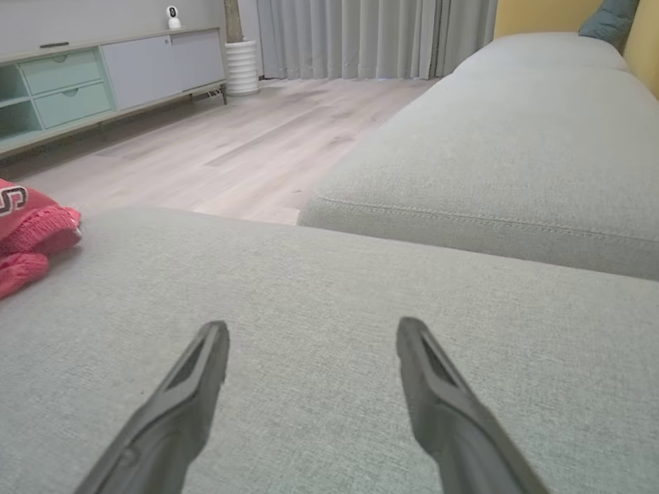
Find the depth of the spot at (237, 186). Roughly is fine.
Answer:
Somewhere near 164cm.
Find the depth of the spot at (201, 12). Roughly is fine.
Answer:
Somewhere near 328cm.
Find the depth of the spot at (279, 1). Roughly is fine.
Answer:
Somewhere near 381cm.
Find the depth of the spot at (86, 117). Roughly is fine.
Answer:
Somewhere near 218cm.
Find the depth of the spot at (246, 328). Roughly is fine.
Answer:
Somewhere near 27cm.
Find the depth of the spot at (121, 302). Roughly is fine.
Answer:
Somewhere near 31cm.
